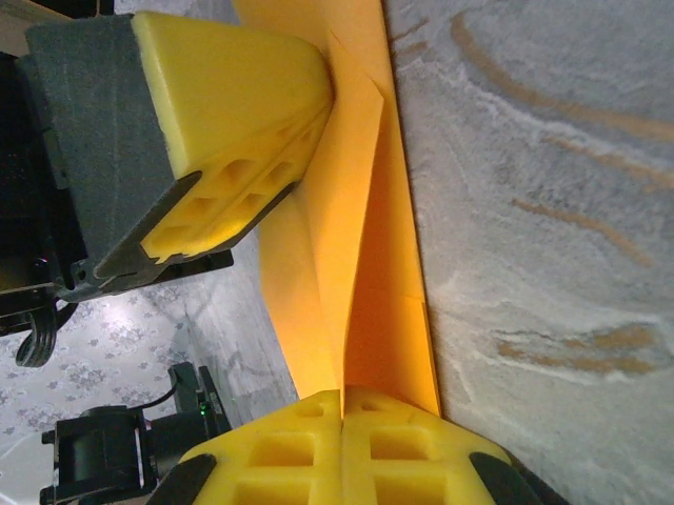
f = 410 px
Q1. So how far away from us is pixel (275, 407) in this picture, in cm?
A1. Approximately 20 cm.

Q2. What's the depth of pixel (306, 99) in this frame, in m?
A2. The depth is 0.09 m.

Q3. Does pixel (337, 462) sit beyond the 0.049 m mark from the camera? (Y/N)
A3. Y

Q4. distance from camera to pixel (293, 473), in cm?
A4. Roughly 6 cm from the viewpoint.

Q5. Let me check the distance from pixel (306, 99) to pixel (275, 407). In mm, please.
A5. It comes to 160 mm.

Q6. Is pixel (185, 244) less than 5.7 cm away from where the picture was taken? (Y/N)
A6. N

